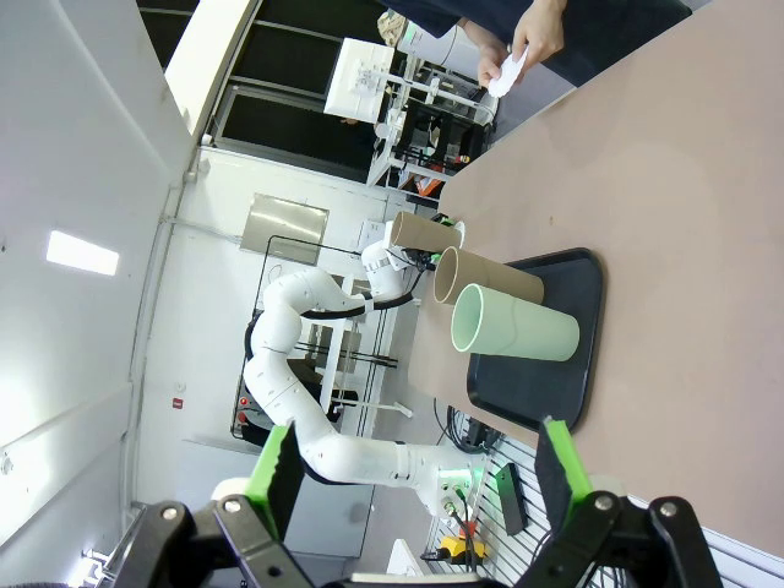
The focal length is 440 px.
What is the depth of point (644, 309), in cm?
45.5
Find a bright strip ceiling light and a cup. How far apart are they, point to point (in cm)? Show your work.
Bright strip ceiling light: at (66, 250), depth ≈ 215.6 cm
Cup: at (494, 324), depth ≈ 51.1 cm
Offset across the image ≈ 213.8 cm
Depth offset = 215.6 − 51.1 = 164.5 cm
Straight-line distance = √(offset across the image² + depth offset²) = √(213.8² + 164.5²) = 269.8 cm
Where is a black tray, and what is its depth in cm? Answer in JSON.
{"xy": [523, 391], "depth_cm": 66.6}
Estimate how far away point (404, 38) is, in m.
2.89
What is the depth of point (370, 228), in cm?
457.2
